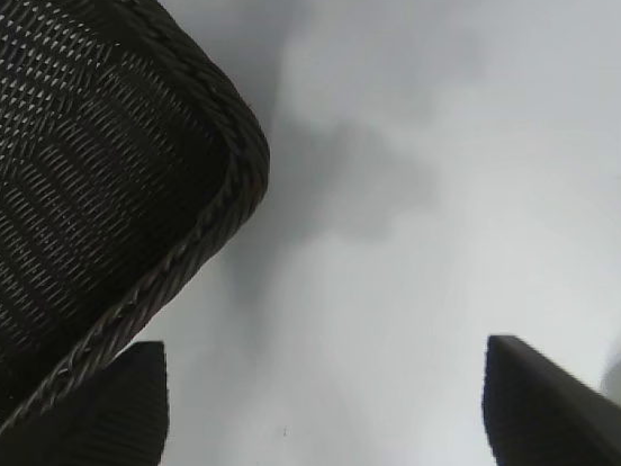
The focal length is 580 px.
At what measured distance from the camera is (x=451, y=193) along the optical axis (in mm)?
314

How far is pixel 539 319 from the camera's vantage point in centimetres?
29.5

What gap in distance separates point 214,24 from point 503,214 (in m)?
0.209

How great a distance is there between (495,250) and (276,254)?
123 millimetres

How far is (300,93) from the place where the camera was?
1.123 feet

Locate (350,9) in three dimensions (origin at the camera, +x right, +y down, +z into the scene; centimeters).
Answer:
(2.4, -13.2, 34.2)

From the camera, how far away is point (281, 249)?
338 mm

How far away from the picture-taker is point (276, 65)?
347mm

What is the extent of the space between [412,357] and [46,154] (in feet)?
0.824

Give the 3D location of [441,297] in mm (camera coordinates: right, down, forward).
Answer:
(70, 35, 310)

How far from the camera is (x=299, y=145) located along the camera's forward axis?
0.338 m

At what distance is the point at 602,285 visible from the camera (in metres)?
0.290

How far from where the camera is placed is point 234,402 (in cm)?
33.9

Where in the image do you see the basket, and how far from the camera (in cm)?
[84,144], 35.5 cm

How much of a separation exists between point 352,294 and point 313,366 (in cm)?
4.7
